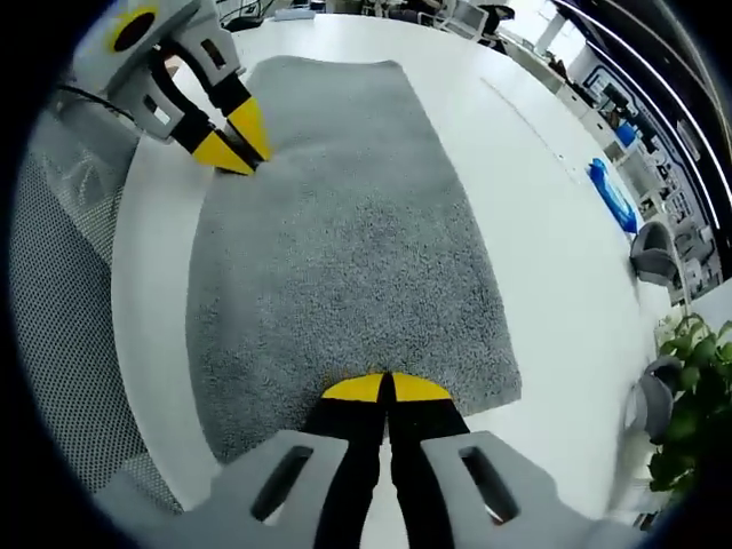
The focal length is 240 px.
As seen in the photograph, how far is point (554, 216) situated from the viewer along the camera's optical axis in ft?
0.717

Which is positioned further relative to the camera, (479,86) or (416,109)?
(479,86)

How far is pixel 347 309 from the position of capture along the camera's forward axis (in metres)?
0.127

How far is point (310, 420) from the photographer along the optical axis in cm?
6.7

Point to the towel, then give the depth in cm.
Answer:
(344,229), 14.4 cm

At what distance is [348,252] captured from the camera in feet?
0.456

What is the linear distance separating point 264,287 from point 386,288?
2.68 inches

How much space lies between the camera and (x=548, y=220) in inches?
8.35

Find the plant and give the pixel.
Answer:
(692, 378)

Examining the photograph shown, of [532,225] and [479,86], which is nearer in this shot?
[532,225]

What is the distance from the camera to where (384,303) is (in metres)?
0.131

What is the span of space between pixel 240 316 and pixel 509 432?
0.191 m

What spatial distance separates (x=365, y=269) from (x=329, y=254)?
0.072 ft

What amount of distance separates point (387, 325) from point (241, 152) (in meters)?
0.149

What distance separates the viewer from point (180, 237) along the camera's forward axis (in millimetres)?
121

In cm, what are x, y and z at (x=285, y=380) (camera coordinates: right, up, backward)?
(-4.7, -5.7, -10.5)

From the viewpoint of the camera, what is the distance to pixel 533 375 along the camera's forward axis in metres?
0.143

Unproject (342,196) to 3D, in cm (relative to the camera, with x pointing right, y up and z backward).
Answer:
(-2.4, 4.5, -15.1)

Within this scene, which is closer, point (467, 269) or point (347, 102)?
point (467, 269)
